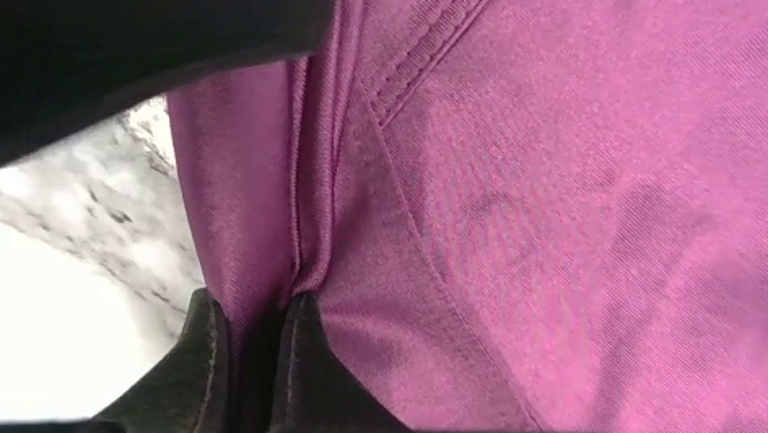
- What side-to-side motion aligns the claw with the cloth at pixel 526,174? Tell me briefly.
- 57 mm to the right.
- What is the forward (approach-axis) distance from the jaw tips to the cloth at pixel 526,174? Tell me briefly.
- About 15 mm.
